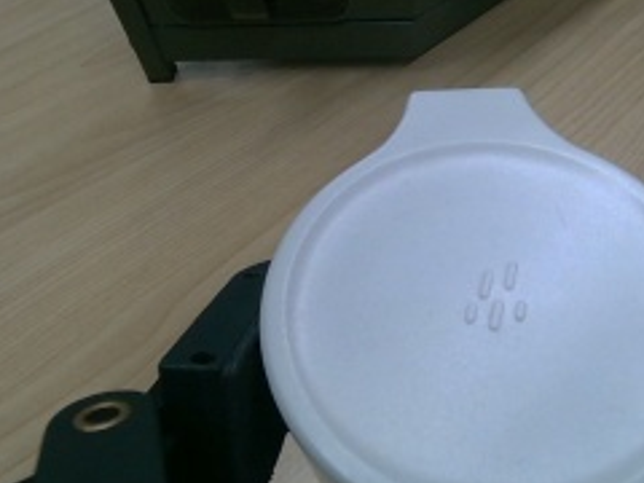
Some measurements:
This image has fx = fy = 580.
The depth at point <508, 12> is 34.6 centimeters.
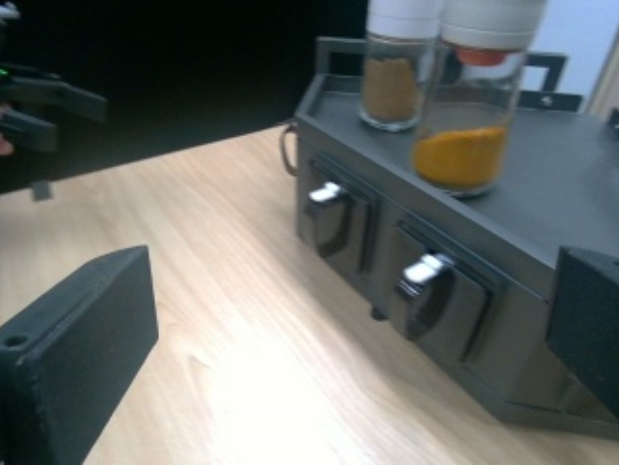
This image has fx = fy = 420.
The depth at point <155, 247> is 51.4 centimeters.
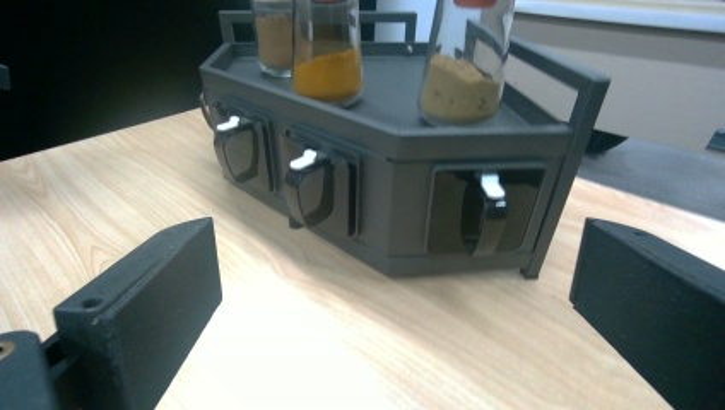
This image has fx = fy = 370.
The depth at point <248, 69> is 49.2 centimeters.
